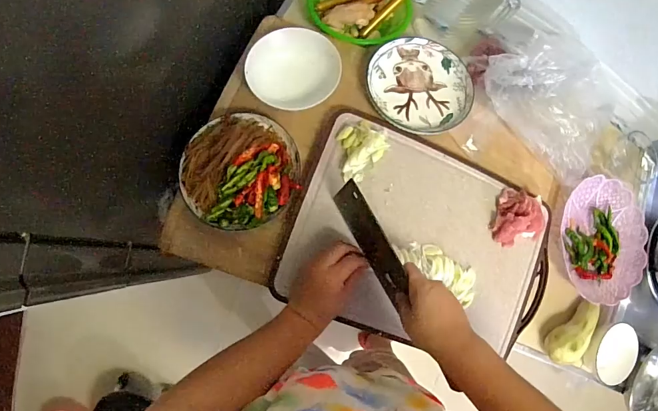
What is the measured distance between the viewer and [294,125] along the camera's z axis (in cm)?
63.0

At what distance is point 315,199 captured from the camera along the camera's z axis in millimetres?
589

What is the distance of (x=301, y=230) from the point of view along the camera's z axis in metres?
0.579

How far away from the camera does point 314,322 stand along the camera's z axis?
0.508 metres

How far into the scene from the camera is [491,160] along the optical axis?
650 millimetres

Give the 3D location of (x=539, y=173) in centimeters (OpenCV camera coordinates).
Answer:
(37.0, -7.1, 66.1)

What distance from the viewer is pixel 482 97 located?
0.638 metres

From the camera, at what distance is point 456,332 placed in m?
0.409

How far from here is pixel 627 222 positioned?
0.672 meters

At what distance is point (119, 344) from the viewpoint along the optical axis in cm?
133.5

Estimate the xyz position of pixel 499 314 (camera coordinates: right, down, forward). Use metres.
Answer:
(0.276, 0.168, 0.601)
